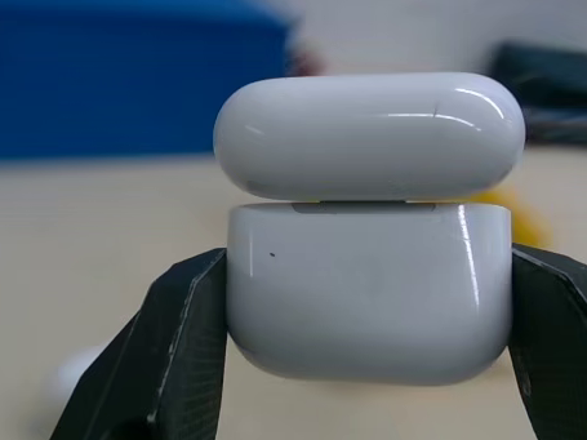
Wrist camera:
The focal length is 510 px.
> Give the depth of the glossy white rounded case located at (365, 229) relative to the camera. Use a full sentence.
The glossy white rounded case located at (365, 229) appears at a camera distance of 8.5 cm.
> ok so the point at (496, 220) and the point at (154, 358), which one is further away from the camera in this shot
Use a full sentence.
Ranking the point at (496, 220) and the point at (154, 358) by depth, the farther comes out as the point at (496, 220).
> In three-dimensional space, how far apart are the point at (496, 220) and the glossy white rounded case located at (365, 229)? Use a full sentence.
Measured in 3D, the distance from the point at (496, 220) to the glossy white rounded case located at (365, 229) is 2.2 cm.
